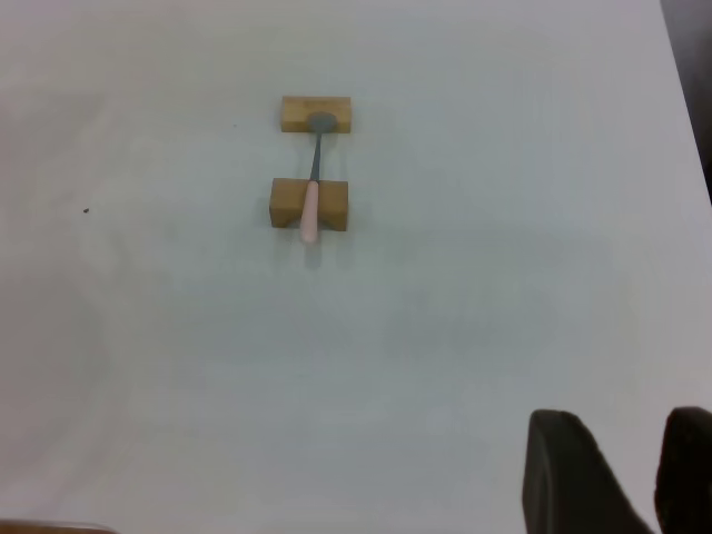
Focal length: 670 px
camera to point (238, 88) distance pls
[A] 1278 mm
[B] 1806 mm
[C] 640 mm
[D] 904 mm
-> [C] 640 mm
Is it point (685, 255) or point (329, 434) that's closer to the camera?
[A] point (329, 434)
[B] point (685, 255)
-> [A] point (329, 434)
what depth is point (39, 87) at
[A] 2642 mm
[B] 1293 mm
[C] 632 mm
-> [C] 632 mm
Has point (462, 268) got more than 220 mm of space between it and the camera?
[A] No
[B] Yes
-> [B] Yes
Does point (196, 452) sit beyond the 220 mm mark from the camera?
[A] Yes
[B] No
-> [A] Yes
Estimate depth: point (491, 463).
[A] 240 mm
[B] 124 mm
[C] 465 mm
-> [C] 465 mm
